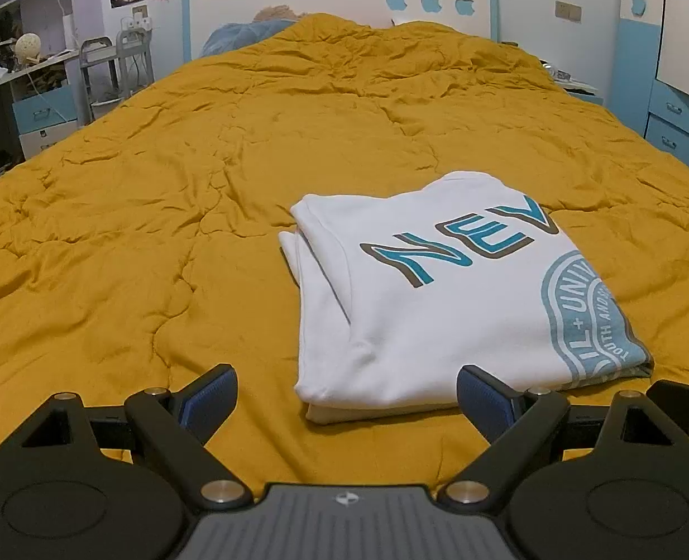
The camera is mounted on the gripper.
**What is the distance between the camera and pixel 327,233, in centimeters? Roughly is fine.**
Roughly 34 centimetres from the viewpoint.

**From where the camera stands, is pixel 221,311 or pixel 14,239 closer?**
pixel 221,311

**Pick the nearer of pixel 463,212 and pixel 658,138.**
The nearer one is pixel 463,212.

